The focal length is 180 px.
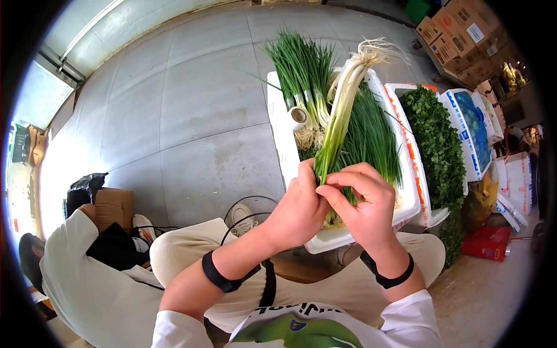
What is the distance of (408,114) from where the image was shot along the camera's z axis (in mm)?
635

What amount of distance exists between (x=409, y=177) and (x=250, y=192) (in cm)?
64.4

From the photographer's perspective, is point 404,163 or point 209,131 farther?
point 209,131

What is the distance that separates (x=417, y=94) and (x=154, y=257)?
105.4cm

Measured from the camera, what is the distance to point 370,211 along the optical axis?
0.188 meters

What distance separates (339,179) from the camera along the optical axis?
209mm

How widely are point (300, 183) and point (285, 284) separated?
0.331m

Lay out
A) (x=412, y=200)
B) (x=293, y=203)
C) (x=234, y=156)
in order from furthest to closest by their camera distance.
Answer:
(x=234, y=156)
(x=412, y=200)
(x=293, y=203)

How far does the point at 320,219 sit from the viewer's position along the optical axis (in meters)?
0.230

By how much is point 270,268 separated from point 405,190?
1.776 feet

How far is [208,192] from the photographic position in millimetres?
773

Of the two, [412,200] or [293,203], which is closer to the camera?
[293,203]

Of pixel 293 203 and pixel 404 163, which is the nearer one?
pixel 293 203

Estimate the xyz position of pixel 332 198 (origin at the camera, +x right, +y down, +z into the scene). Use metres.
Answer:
(0.065, 0.023, 0.212)

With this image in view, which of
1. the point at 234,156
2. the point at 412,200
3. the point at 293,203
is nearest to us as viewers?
the point at 293,203

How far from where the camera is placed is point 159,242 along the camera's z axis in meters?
0.299

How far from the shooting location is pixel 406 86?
544 millimetres

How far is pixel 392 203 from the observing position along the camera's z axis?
0.192 metres

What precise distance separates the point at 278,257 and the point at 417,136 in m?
0.802

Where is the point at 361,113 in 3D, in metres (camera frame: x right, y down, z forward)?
(0.289, -0.236, 0.546)

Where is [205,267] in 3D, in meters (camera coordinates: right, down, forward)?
(-0.111, 0.132, 0.233)

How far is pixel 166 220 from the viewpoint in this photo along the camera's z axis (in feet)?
2.413

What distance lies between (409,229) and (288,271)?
29.16 inches
